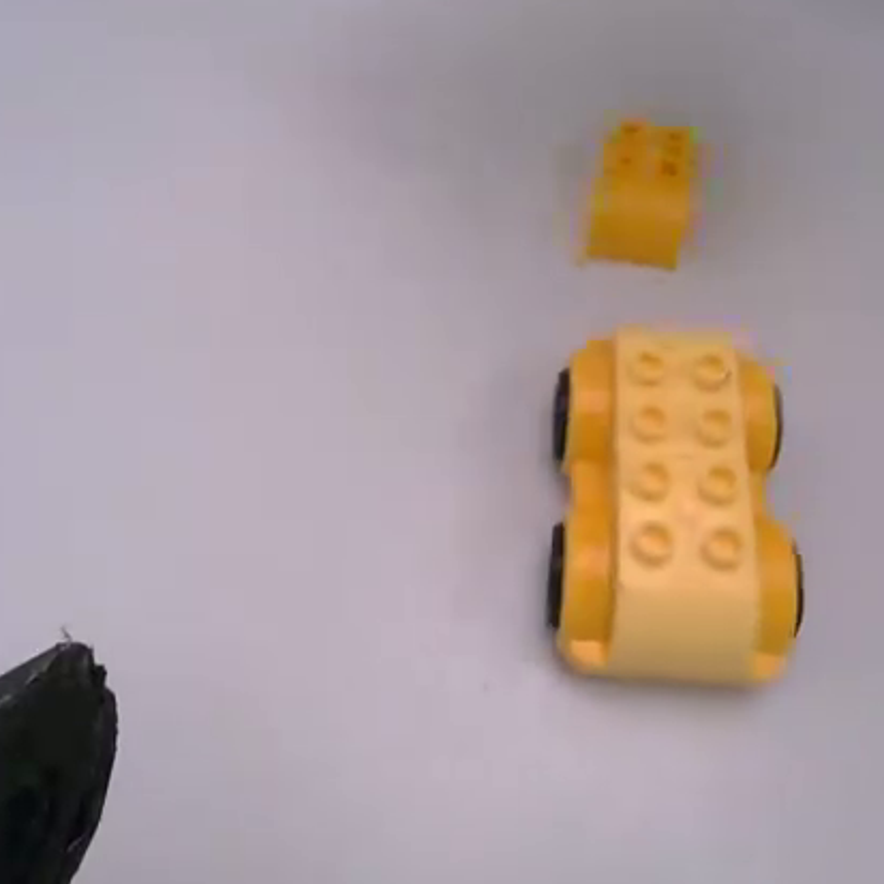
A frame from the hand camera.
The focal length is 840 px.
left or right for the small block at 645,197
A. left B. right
B.
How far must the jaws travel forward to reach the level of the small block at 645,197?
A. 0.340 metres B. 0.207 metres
B.
